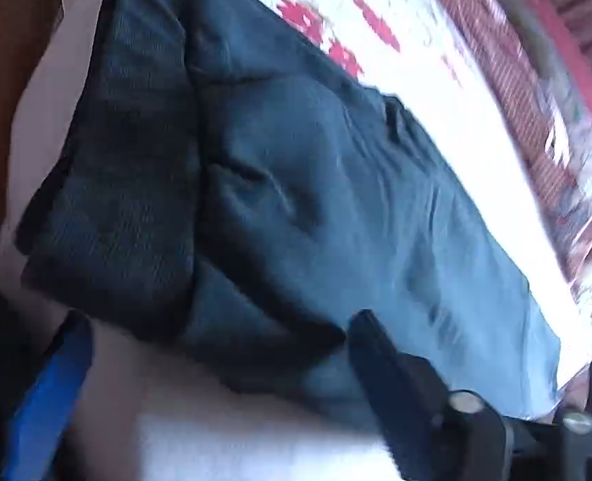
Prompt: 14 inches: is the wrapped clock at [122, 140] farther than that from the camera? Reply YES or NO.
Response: I don't see any wrapped clock in this image.

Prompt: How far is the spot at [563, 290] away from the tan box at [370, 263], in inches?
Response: I don't see a tan box.

